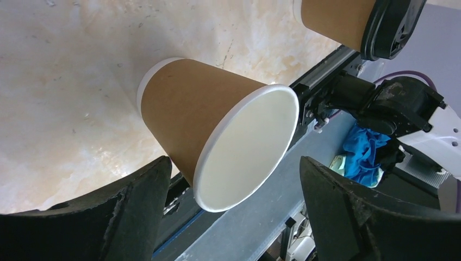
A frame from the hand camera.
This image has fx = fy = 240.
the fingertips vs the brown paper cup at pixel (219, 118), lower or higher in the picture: lower
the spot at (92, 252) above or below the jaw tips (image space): below
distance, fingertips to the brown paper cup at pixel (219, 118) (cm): 4.5
